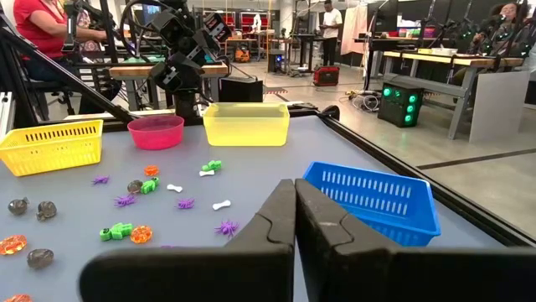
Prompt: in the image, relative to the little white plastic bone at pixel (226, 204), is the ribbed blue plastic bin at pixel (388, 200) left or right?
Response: right

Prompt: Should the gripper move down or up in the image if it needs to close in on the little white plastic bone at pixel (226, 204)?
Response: down

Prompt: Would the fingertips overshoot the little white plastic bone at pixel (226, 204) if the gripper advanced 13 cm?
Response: no

